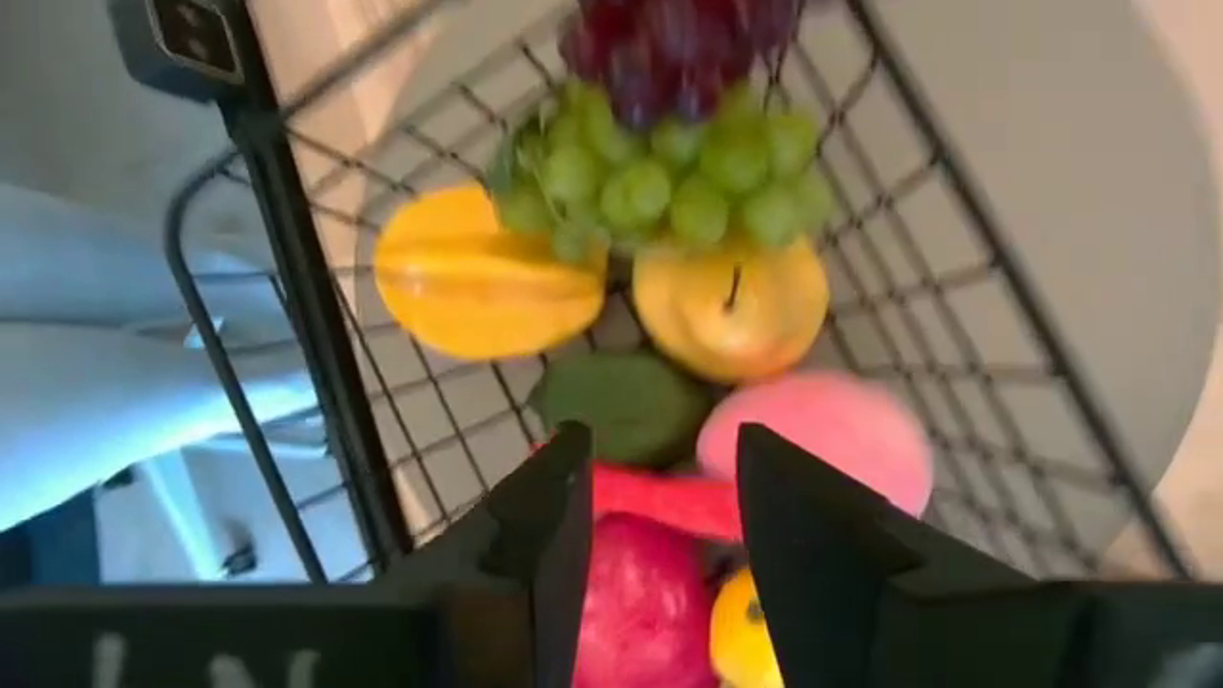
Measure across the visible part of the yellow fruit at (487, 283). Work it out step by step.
True size ≈ 9.0 cm
Opposite edges: (382, 227), (579, 332)
Size in the image = sqrt((579 - 382)^2 + (332 - 227)^2) = 223 px
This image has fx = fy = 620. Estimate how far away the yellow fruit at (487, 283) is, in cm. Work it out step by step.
Distance from the camera = focal length * true size / size in the image = 620 * 9.0 / 223 = 25.0 cm
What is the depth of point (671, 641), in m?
0.204
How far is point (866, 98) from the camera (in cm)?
25.2
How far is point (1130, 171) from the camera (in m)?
0.226
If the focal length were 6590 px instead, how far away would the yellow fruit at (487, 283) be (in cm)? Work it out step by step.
Distance from the camera = focal length * true size / size in the image = 6590 * 9.0 / 223 = 266.0 cm
